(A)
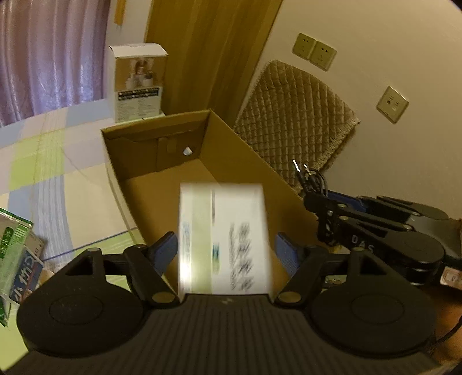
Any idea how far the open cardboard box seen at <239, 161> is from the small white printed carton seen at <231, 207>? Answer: about 9.3 inches
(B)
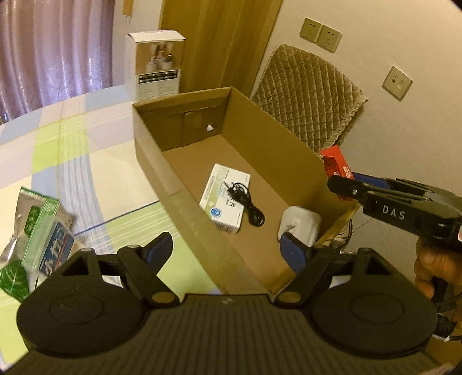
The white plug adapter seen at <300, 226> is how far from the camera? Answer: about 13.0 inches
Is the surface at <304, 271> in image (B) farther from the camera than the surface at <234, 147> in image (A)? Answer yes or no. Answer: no
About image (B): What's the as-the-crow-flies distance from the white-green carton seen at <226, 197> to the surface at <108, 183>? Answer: about 8.5 inches
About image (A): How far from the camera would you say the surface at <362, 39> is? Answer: about 18.0 inches
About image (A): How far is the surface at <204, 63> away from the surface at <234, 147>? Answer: about 18.8 inches
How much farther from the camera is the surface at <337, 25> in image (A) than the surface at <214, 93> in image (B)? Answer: 4.4 inches
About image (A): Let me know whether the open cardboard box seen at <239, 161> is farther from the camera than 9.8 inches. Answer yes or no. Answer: yes
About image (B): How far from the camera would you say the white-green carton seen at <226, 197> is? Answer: about 13.9 inches
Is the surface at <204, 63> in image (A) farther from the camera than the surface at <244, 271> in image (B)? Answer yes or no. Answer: yes
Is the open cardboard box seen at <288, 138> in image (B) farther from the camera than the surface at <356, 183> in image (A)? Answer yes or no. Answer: no
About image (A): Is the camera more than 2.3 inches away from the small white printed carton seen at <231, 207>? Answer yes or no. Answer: yes
